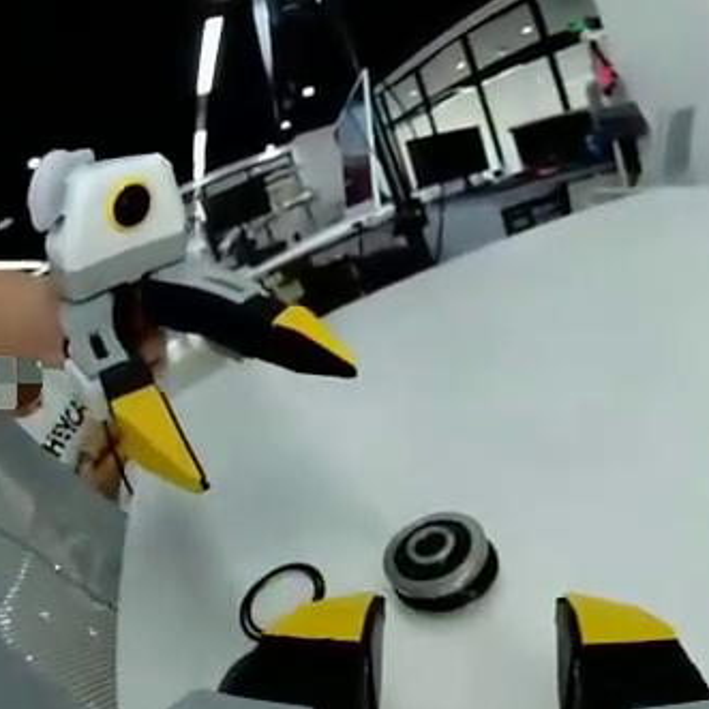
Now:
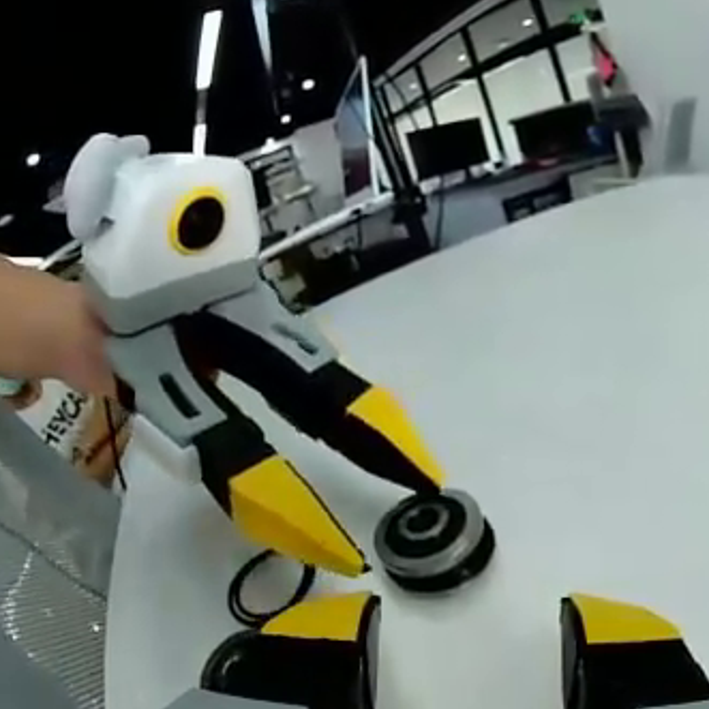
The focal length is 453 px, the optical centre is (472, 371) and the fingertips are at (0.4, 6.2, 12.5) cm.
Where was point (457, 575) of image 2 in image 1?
[463, 596]
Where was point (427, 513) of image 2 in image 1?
[434, 537]
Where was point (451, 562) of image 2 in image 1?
[457, 585]
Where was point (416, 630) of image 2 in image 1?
[422, 646]
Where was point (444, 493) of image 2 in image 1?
[450, 517]
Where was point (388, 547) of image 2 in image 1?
[396, 568]
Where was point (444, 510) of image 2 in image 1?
[450, 535]
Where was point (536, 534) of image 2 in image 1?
[538, 545]
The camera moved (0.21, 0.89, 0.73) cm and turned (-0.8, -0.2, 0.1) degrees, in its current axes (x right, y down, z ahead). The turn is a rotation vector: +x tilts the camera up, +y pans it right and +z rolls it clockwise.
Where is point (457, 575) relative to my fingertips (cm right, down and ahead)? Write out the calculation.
Match in image 1: (463, 596)
Lens distortion: too large to triangulate
Depth by eye ≈ 14.4 cm
Right of the camera ≈ -0.5 cm
Down from the camera ≈ 7.0 cm
Offset = (right, down, depth) - fingertips = (-0.5, 7.0, 14.4) - (0.4, 6.2, 12.5) = (-0.9, 0.8, 1.9) cm
If I closed now, would that point be between the fingertips? no
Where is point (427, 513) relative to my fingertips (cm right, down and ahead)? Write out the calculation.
Match in image 1: (434, 537)
Lens distortion: too large to triangulate
Depth by eye ≈ 16.2 cm
Right of the camera ≈ -1.7 cm
Down from the camera ≈ 5.3 cm
Offset = (right, down, depth) - fingertips = (-1.7, 5.3, 16.2) - (0.4, 6.2, 12.5) = (-2.1, -0.9, 3.7) cm
If I closed now, would that point be between the fingertips? no
